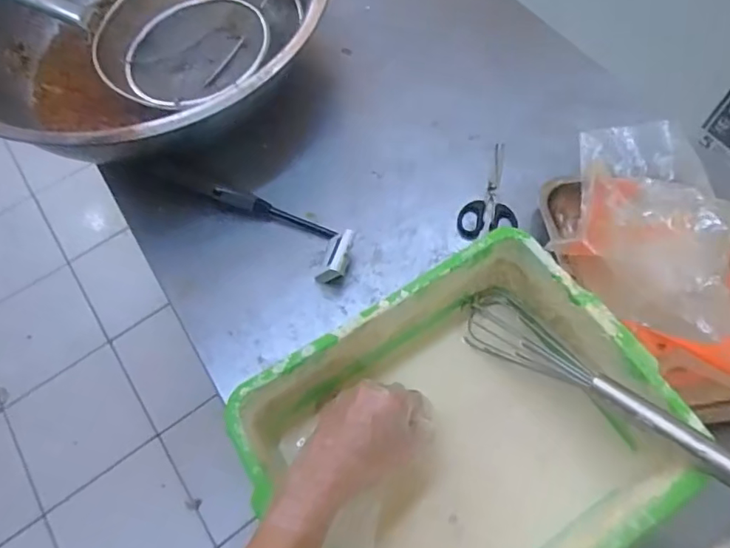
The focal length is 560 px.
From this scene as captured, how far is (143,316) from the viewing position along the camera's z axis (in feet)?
4.939

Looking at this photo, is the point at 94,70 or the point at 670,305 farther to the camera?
the point at 94,70

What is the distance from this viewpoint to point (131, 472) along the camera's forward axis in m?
1.367

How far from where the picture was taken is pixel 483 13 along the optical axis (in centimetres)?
85.7

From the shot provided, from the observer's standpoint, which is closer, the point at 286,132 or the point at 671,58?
the point at 286,132

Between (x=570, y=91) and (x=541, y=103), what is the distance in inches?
2.11

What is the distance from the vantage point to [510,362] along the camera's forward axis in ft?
1.997

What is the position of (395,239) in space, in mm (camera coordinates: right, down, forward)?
(38, -45, 701)

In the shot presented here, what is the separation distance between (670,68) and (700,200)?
783 mm

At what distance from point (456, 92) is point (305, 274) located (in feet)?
1.156

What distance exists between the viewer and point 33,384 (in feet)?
4.682

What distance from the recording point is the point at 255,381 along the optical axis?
1.674 feet

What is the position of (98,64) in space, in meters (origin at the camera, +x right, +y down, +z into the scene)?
(-0.362, -0.285, 0.733)

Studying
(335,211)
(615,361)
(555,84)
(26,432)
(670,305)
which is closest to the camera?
(615,361)

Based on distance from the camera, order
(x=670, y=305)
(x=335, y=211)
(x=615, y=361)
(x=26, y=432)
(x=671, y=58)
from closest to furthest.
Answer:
1. (x=615, y=361)
2. (x=670, y=305)
3. (x=335, y=211)
4. (x=671, y=58)
5. (x=26, y=432)

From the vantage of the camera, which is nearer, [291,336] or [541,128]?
[291,336]

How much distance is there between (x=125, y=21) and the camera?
2.487 feet

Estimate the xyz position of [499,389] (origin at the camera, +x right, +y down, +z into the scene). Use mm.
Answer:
(138, 117, 597)

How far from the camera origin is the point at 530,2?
1.218 m

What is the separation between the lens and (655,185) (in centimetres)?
63.7

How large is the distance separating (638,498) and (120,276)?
1.400m

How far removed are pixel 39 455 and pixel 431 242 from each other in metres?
1.262

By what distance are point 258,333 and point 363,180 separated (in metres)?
0.239
